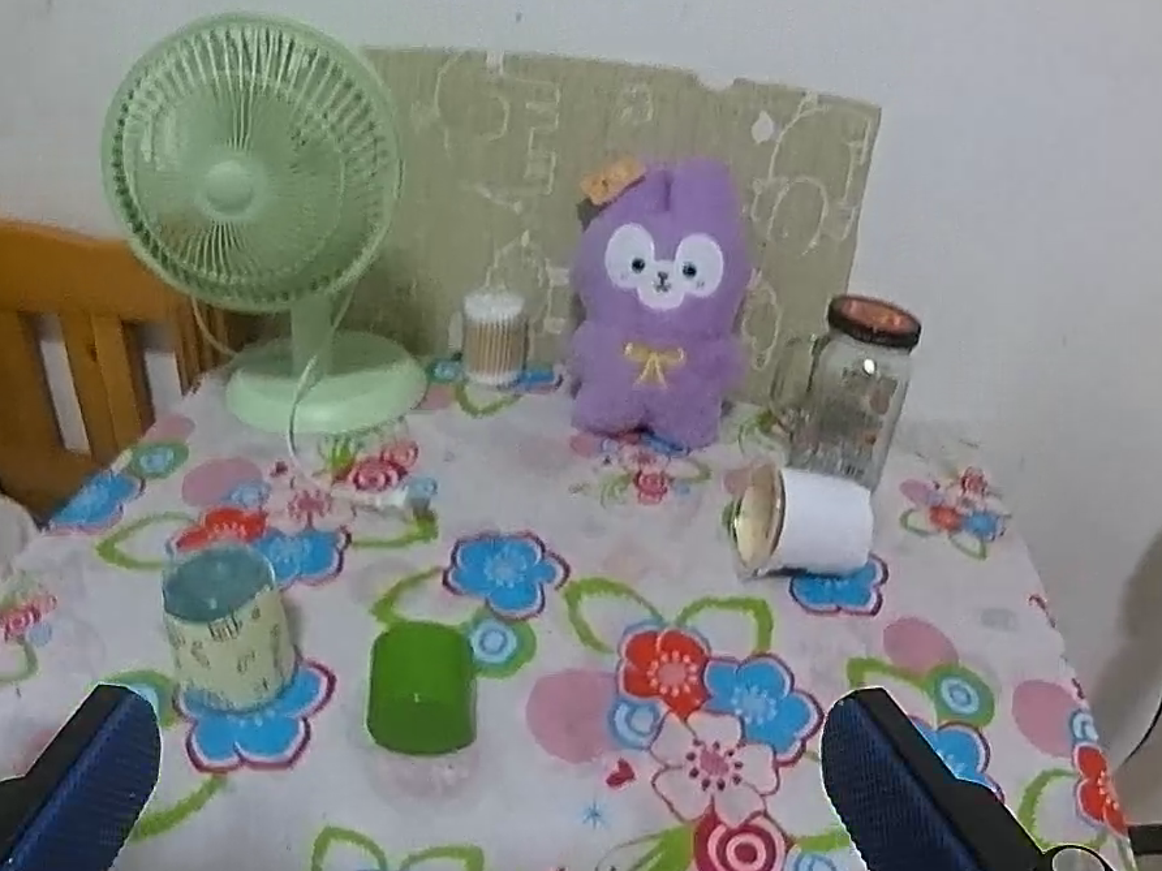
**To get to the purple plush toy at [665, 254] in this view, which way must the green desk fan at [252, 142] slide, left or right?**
right

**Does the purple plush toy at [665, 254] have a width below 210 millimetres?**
yes

